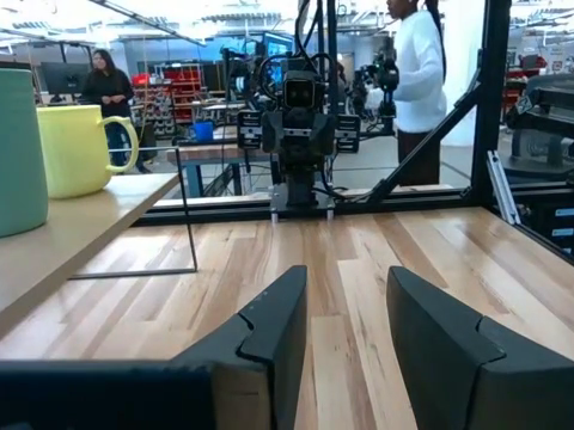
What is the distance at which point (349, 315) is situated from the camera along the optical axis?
43.1 cm

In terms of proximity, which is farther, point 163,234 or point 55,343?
point 163,234

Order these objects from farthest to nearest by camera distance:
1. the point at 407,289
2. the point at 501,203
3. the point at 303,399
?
the point at 501,203 → the point at 303,399 → the point at 407,289

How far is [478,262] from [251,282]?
1.053ft

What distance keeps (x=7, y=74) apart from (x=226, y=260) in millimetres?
370

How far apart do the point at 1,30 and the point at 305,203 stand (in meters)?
5.687

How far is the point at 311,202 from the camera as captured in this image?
0.767 metres

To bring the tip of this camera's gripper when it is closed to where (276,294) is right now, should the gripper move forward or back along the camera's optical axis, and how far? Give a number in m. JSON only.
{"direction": "back", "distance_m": 0.022}

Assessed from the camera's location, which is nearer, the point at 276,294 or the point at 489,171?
the point at 276,294

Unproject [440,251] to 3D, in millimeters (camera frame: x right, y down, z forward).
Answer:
(235, 56, 575)

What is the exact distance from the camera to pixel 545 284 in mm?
456

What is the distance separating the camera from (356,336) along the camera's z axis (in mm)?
396

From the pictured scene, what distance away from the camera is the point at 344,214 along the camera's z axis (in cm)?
76.9

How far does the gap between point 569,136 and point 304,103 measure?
1.942 ft

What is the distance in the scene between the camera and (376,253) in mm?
584

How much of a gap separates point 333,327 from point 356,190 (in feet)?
1.622

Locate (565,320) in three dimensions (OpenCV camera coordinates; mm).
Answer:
(295, 113, 385)

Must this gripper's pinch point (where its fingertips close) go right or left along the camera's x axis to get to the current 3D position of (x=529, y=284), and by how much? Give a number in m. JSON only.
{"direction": "right", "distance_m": 0.284}

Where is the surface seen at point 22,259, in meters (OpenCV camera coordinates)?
(-0.175, 0.030, 0.270)

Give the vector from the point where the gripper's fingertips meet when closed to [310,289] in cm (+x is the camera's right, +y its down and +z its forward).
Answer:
(1.1, 7.6, 38.7)

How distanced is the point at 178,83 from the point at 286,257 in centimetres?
475.9

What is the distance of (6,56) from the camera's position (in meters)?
4.930

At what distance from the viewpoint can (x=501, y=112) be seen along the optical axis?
69.3 cm

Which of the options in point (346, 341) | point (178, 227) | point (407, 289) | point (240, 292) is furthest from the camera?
point (178, 227)

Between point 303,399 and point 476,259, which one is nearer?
point 303,399

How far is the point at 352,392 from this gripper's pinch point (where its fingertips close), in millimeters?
254

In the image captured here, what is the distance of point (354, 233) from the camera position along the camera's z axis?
2.205 ft
